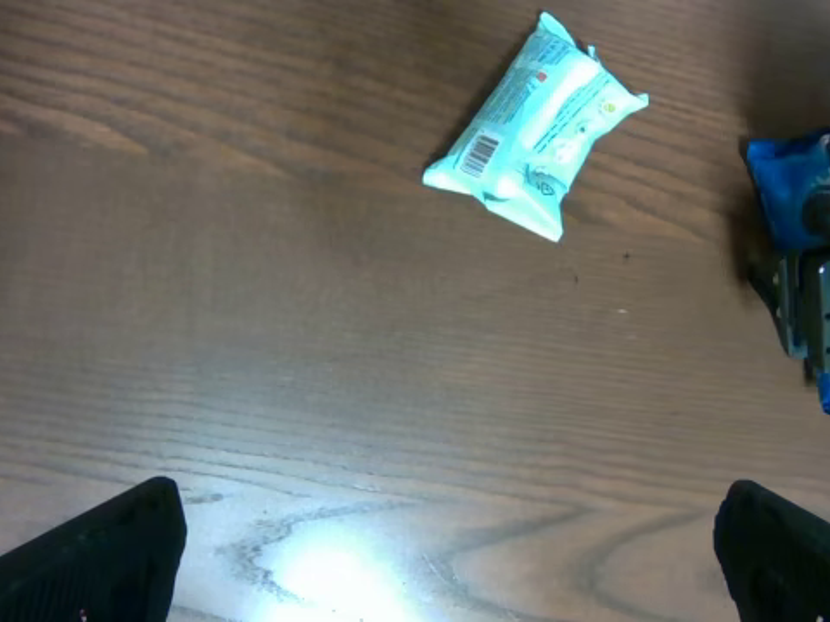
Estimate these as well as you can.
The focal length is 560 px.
the packet seen at (555, 104) up/down offset (gripper frame)	up 0.039m
the barcode up/down offset (gripper frame)	up 0.019m
end effector lateral offset to the packet seen at (555, 104)	right 0.061m
the barcode lateral side	right
